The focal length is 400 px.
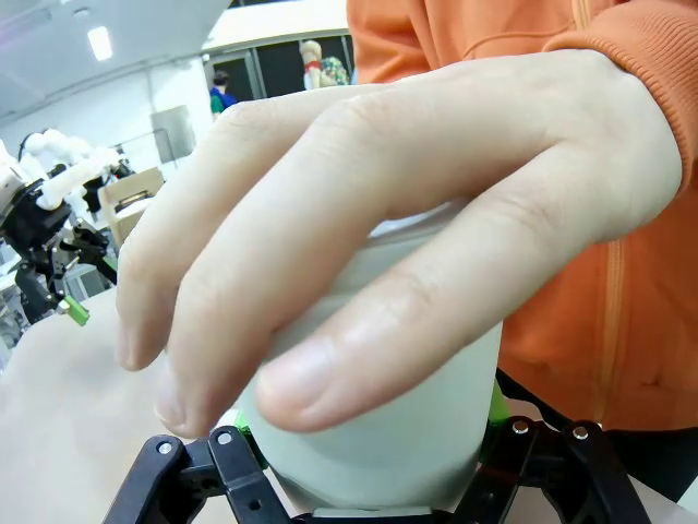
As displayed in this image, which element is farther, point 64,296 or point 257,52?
point 257,52

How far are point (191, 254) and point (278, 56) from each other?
6914 millimetres

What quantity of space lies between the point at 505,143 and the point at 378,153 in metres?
0.029

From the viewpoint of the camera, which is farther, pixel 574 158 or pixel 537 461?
pixel 537 461

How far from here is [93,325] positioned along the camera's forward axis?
0.607 metres

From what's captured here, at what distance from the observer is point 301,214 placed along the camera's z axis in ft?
0.228

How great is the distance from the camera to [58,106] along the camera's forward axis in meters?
4.490

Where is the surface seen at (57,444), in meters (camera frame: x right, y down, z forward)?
(-0.324, 0.194, 0.324)

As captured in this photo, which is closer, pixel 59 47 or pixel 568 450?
pixel 568 450

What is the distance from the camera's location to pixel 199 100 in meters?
5.585

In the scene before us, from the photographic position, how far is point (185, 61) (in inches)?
208.50

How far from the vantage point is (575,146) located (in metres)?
0.074

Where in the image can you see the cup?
[382,437]

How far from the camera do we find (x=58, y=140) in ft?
5.433

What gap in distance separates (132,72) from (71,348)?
611.9 cm

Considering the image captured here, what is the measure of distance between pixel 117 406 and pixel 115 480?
0.123 m

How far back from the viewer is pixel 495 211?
6.7 cm

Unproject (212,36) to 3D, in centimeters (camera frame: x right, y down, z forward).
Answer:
(-210.4, -357.8, 512.6)
